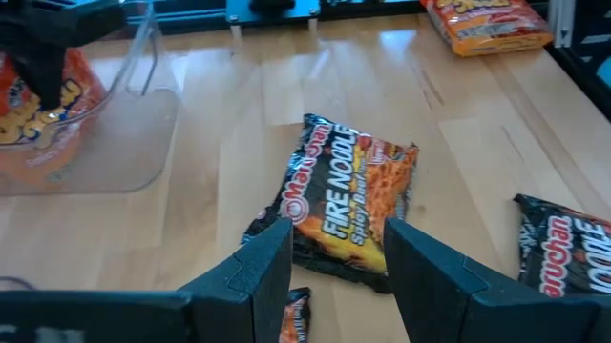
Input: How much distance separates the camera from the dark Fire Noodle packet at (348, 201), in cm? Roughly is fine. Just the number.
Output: 24
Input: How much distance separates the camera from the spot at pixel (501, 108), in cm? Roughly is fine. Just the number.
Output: 34
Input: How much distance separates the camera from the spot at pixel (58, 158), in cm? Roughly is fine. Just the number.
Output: 27
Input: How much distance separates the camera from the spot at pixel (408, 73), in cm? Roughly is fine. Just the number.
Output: 38
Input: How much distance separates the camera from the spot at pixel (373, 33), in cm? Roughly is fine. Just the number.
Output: 42
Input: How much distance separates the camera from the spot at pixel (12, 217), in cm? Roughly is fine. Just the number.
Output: 28
